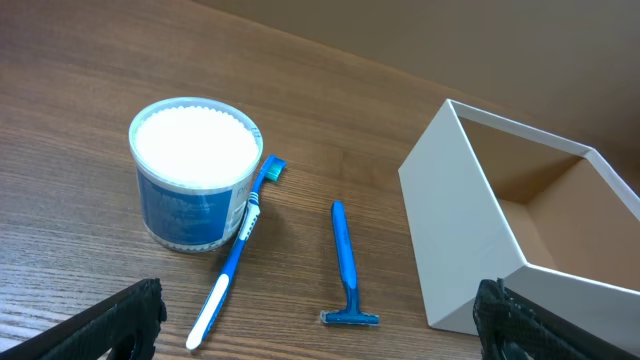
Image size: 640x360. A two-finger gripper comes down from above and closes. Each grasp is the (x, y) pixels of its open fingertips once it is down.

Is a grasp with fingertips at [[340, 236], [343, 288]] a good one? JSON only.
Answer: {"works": false, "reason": "too_narrow"}

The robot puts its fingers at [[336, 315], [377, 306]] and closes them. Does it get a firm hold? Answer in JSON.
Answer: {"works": false, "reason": "slips"}

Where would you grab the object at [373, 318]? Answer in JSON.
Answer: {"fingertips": [[322, 260], [361, 258]]}

